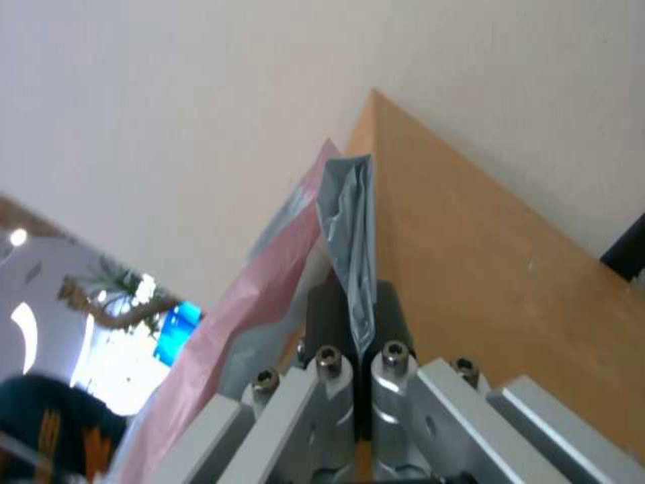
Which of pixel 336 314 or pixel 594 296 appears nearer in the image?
pixel 336 314

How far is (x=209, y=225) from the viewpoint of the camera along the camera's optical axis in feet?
1.713

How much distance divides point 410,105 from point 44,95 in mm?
505

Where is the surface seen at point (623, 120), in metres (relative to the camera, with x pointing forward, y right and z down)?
(0.410, 0.379, -0.115)

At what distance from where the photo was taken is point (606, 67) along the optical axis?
38.7 centimetres

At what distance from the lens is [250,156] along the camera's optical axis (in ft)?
1.535

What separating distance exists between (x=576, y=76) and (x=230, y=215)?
1.588 ft

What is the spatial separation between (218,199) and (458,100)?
0.355 metres

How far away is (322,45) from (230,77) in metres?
0.124

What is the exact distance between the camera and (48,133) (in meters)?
0.475

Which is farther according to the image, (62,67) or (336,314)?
(62,67)

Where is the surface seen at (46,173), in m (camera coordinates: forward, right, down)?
(0.503, -0.434, -0.079)

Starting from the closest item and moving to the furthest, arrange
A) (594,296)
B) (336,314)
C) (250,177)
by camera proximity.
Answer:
1. (336,314)
2. (594,296)
3. (250,177)

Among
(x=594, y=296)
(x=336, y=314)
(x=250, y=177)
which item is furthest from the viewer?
(x=250, y=177)

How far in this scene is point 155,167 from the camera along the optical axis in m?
0.486

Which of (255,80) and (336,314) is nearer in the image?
(336,314)

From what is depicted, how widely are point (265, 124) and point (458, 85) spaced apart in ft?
0.832

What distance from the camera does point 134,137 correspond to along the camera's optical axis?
46.9cm

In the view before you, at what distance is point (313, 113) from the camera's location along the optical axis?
0.436 meters

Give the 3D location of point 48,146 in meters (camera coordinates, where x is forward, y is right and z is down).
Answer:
(0.484, -0.415, -0.107)

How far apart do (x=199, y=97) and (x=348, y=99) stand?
20.0 cm

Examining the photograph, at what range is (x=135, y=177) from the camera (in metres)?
0.496

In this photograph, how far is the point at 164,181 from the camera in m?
0.495
